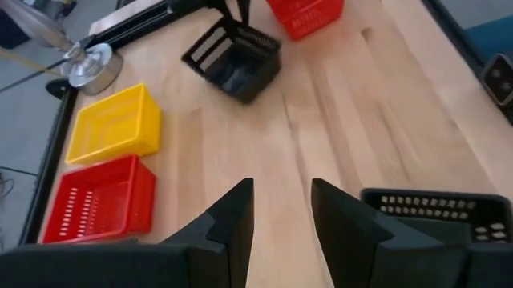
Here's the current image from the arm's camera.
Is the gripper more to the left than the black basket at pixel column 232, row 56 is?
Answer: Nope
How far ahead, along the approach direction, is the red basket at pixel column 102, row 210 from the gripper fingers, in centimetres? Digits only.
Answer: 26.4
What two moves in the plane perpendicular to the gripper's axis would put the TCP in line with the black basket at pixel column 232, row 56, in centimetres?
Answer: left: 5.9 and up: 4.9
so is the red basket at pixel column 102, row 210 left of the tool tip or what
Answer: Yep
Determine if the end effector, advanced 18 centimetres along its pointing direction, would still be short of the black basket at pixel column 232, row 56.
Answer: Yep
